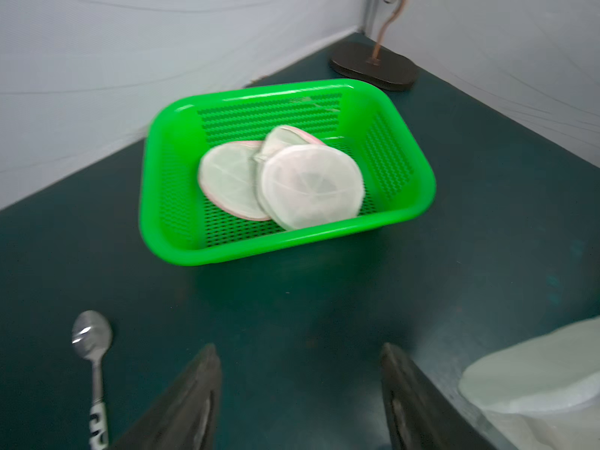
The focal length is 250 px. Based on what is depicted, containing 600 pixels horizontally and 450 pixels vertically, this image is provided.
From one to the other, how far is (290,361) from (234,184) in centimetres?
25.3

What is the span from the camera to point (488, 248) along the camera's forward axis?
39.7cm

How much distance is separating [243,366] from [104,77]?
0.452 m

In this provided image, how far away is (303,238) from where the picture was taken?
0.293 m

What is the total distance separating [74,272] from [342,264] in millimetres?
375

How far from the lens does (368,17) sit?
697mm

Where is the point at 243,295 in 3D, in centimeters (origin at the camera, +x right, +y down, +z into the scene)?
(-7.7, 8.9, 34.9)

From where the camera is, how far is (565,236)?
1.352 feet

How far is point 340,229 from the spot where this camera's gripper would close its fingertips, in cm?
21.2

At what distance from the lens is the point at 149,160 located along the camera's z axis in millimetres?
328

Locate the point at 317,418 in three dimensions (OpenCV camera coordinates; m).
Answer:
(0.020, 0.204, 0.291)

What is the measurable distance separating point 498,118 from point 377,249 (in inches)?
17.09

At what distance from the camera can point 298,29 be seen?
0.589 m

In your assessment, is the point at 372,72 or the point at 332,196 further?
the point at 372,72

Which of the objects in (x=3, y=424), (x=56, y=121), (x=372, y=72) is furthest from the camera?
(x=372, y=72)

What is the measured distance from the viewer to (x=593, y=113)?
48.1 cm

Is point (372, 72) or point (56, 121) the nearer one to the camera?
point (56, 121)

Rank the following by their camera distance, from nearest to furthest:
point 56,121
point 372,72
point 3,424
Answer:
1. point 3,424
2. point 56,121
3. point 372,72

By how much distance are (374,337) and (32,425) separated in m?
0.391

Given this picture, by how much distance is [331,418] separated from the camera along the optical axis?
0.955 feet

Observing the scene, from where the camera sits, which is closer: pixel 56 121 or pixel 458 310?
pixel 458 310

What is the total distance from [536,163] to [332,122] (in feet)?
1.331

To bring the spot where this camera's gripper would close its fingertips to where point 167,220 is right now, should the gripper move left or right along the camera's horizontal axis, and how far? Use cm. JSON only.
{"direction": "left", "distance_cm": 16.5}

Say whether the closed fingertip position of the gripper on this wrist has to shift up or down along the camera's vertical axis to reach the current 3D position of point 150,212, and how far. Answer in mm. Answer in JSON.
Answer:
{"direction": "up", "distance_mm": 62}

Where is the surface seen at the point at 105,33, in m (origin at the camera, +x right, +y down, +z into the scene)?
(-0.281, -0.260, 0.359)

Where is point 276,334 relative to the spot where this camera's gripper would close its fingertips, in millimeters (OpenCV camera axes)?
(-30, 83, 231)

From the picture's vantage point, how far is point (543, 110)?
530mm
